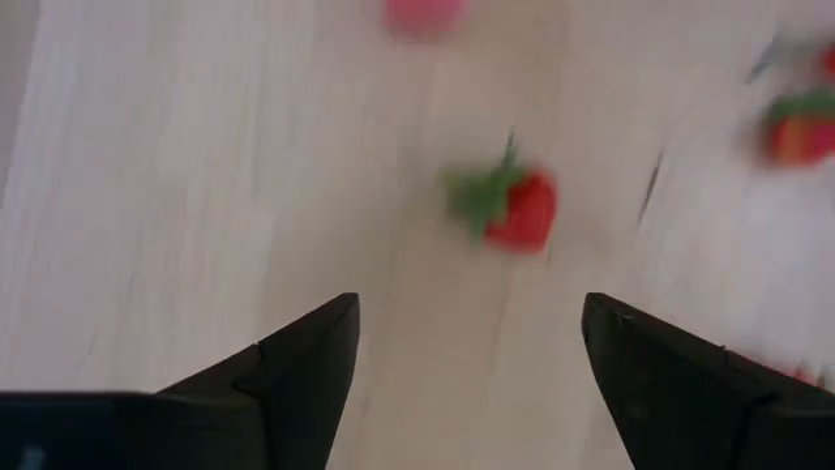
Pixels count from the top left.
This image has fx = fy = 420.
Input: Is the pointing axis of your fingers within 4 centimetres of the strawberry near (488,197)? Reply YES or NO.
Output: YES
Input: tcp to the strawberry near (488,197) along the approach axis, how far
Output: 7 centimetres
